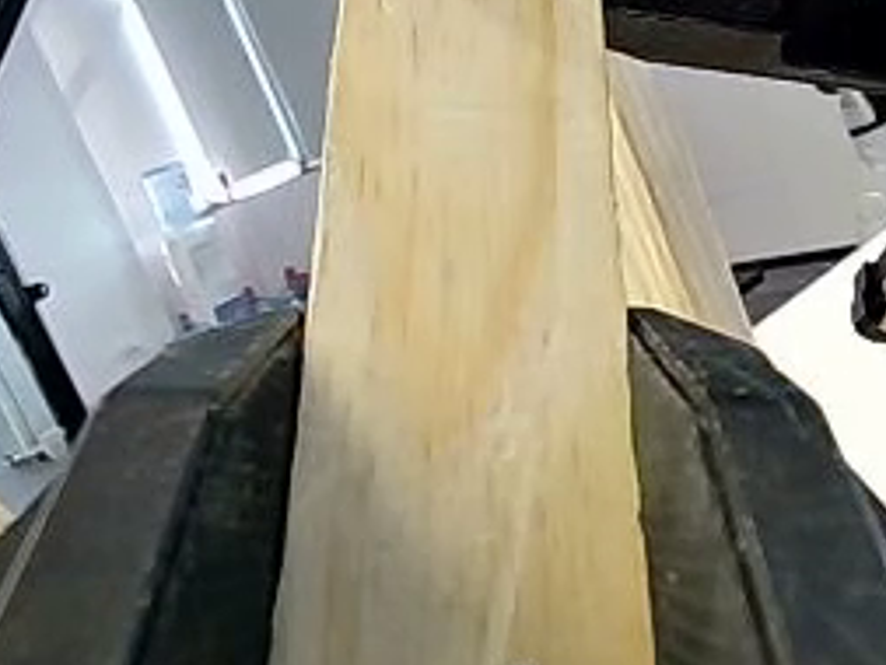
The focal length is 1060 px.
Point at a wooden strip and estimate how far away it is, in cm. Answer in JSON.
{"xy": [460, 540], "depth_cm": 7.6}
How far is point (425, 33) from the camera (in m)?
0.103
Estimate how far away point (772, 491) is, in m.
0.065
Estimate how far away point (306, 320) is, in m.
0.087
